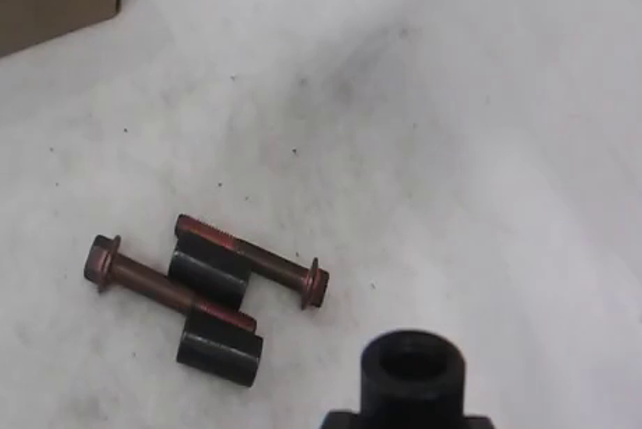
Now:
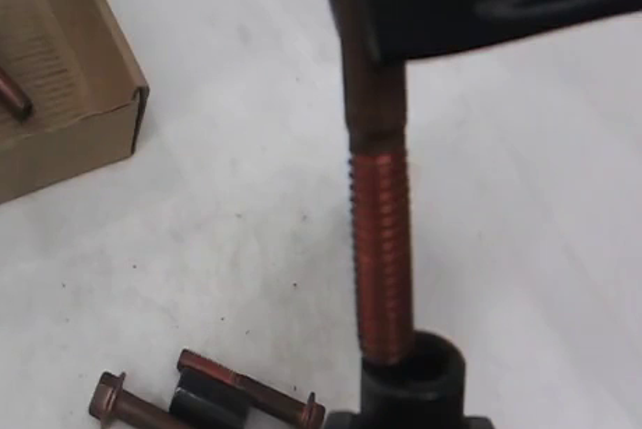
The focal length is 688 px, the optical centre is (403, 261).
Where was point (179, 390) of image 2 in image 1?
[177, 254]
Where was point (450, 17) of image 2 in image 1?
moved
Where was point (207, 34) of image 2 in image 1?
out of view
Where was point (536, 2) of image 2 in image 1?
moved
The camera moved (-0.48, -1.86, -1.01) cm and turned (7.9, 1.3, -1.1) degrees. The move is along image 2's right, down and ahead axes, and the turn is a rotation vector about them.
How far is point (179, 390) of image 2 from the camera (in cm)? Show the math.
Same point in image 1: (177, 254)
Lens distortion: small
Corrected for the turn = (177, 254) rotated by (-7.9, -1.3, 1.1) degrees = (157, 345)
Disparity in y = 345 - 390 = -45 px
Pixels from centre = 345 - 261 = 84 px
Depth = (focal length * move down - pixels from centre * move ahead) / disparity = (688 * (-1.86) - 84 * (-1.01)) / (-45) = (-1279.68 - (-84.84)) / (-45) = -1194.84 / (-45) = 26.6 cm
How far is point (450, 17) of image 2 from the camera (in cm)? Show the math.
Same point in image 1: it moved, so can't triangulate
Estimated depth: about 8.2 cm
